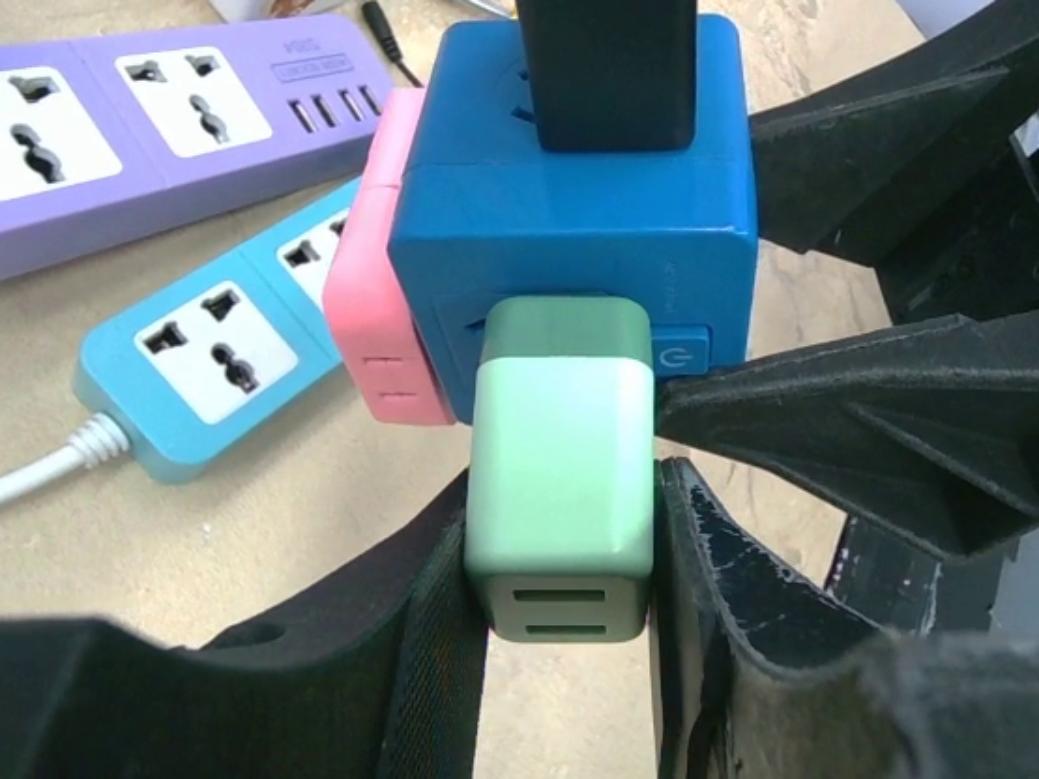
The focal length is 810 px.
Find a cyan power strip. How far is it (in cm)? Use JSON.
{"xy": [193, 366], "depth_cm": 23.3}
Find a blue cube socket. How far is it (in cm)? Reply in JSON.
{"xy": [525, 221], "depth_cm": 12.2}
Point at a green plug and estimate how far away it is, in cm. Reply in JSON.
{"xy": [564, 414], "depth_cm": 11.4}
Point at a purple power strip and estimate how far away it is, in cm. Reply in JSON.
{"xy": [34, 152], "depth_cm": 20.7}
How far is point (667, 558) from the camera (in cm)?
11.8
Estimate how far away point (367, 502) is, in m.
0.281
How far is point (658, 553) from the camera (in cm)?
12.0
